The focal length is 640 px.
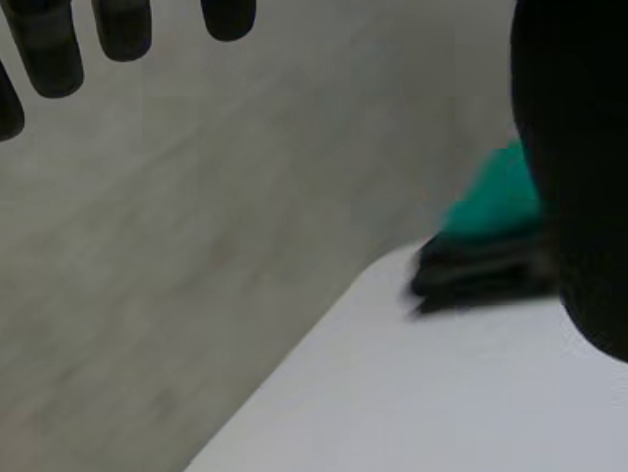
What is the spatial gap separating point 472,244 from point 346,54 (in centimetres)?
55.1

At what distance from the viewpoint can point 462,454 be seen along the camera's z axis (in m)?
0.456

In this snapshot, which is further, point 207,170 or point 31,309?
point 207,170

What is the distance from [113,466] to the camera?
63.4 cm

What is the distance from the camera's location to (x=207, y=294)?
0.774 meters

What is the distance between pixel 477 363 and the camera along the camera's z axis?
561 mm

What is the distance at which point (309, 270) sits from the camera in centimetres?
90.6

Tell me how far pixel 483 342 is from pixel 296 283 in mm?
345

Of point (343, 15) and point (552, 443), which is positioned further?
point (343, 15)

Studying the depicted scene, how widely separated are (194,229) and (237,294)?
3.89 inches

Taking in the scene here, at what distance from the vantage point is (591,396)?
1.458ft

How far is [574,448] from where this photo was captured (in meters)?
0.407

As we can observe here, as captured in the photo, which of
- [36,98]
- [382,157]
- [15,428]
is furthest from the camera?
[382,157]

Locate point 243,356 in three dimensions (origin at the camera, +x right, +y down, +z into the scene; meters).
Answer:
(-0.088, 0.151, 0.787)

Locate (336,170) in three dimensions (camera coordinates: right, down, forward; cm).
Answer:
(3.3, -9.9, 100.1)

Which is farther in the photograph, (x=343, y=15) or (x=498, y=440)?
(x=343, y=15)

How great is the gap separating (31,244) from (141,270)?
12.8 centimetres

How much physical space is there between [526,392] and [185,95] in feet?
1.832

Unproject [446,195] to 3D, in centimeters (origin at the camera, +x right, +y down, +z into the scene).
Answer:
(23.5, -7.2, 119.1)

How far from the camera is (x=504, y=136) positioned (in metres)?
1.390

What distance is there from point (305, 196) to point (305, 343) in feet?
0.727

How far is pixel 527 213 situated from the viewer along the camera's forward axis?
61.3cm

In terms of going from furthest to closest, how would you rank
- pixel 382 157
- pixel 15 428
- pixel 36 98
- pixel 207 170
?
pixel 382 157, pixel 207 170, pixel 36 98, pixel 15 428
